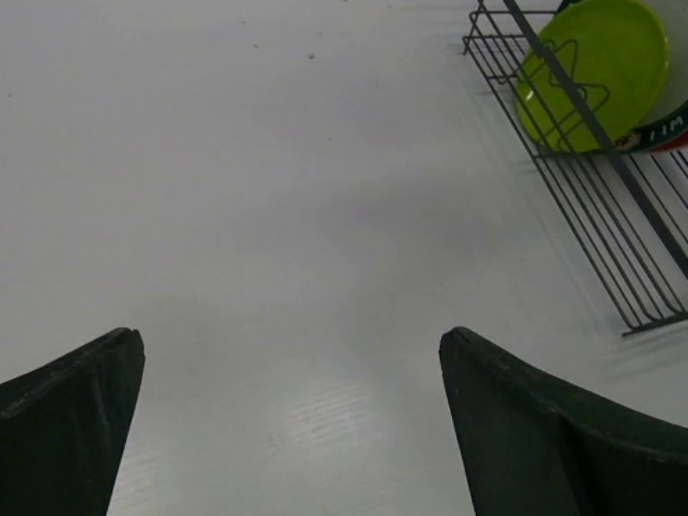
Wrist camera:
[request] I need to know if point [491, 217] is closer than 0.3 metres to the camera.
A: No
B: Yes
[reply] A
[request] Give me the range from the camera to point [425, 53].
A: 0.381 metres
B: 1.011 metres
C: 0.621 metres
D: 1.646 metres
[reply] C
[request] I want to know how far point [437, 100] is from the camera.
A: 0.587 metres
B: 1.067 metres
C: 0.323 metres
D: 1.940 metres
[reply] A
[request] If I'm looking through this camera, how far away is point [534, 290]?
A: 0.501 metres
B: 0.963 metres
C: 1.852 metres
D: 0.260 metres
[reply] A
